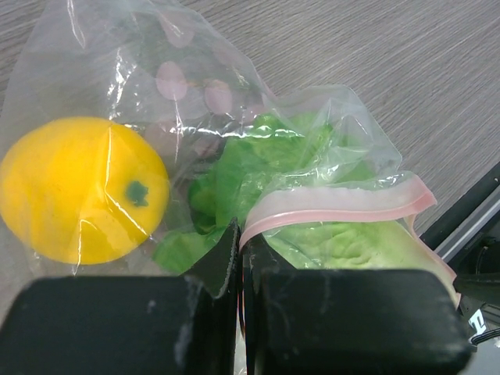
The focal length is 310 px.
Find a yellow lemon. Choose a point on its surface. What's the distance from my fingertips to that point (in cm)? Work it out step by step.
Where the fingertips would meet: at (243, 226), depth ≈ 14.9 cm
Yellow lemon: at (83, 183), depth ≈ 16.0 cm
Ahead = object depth − fingertip depth = 16.0 − 14.9 = 1.1 cm
Right of the fingertips ≈ -8.4 cm
Down from the fingertips ≈ -2.1 cm
Distance = √(ahead² + right² + down²) = √(1.1² + (-8.4)² + (-2.1)²) = 8.7 cm
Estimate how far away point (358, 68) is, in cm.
28.6
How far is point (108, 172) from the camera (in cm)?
16.5
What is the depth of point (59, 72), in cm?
19.5
